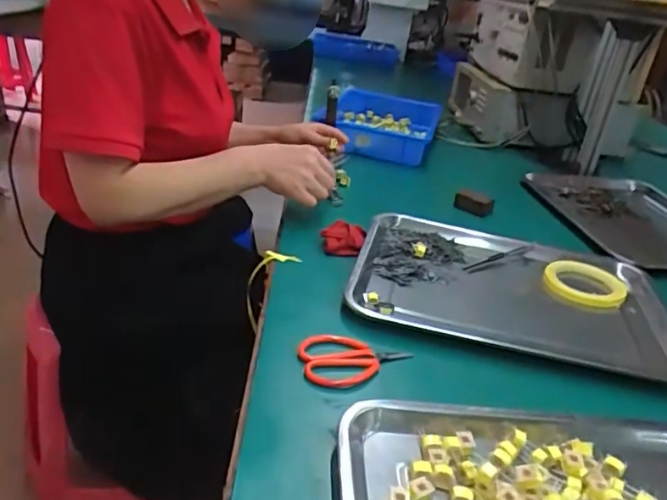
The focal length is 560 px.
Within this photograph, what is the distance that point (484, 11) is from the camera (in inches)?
53.34

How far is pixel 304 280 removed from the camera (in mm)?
693

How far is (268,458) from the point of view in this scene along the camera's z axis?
43.5 centimetres

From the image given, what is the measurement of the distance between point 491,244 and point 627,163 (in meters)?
0.74

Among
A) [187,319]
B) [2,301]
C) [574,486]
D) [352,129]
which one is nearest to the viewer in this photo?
[574,486]

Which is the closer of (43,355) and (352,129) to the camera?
(43,355)

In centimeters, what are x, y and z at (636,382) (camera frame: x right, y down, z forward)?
(30.9, 13.5, 56.7)

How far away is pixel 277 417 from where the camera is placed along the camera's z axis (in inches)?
18.79

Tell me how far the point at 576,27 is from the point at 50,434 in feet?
4.07

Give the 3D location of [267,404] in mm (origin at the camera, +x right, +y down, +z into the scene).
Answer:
(-58, 138, 495)

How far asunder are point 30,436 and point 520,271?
0.92 m

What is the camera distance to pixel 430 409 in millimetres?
484

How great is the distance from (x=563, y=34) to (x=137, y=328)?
967 mm

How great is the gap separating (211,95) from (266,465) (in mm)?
572

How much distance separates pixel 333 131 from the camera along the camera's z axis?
3.015 ft

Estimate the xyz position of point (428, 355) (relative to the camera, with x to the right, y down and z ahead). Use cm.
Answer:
(9.8, 11.0, 57.7)

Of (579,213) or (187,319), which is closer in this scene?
(187,319)

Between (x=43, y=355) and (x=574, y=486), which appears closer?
(x=574, y=486)

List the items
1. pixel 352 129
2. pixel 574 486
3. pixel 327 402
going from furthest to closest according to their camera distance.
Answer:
pixel 352 129
pixel 327 402
pixel 574 486

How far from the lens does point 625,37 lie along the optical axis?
39.72 inches

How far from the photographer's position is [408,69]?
2.23 metres

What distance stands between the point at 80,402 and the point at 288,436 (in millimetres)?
649

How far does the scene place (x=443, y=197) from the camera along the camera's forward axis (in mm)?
1312
